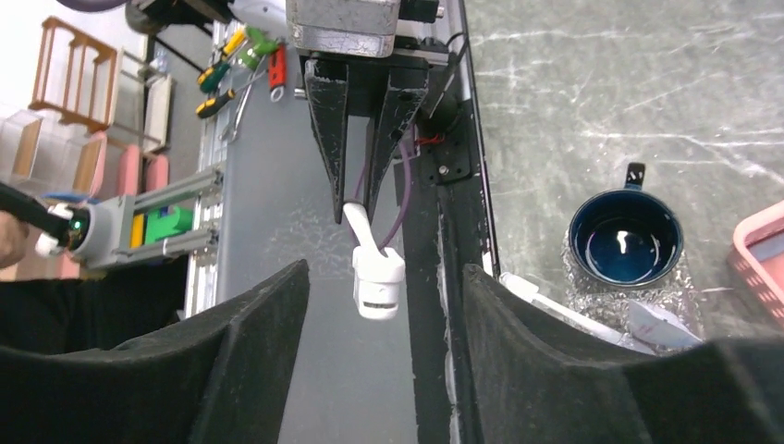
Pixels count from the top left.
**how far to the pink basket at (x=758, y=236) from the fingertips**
Looks like 14.9 inches.

